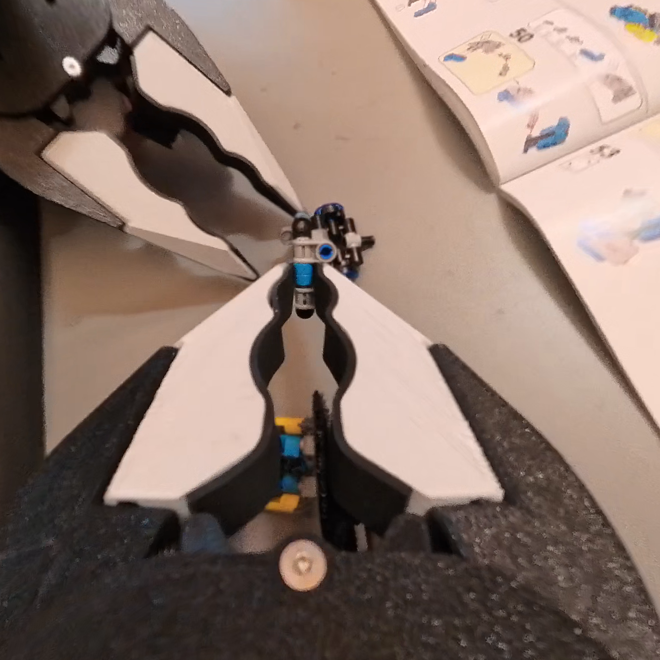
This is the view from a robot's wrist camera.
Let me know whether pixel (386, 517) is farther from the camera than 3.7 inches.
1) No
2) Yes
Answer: 1
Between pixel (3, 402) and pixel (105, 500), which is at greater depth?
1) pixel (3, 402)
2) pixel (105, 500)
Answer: 1
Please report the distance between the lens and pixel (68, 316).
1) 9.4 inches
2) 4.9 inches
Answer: 1
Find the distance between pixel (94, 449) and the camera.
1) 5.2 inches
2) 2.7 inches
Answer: 2
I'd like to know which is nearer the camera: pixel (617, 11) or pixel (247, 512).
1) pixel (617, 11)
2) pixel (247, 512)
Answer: 2
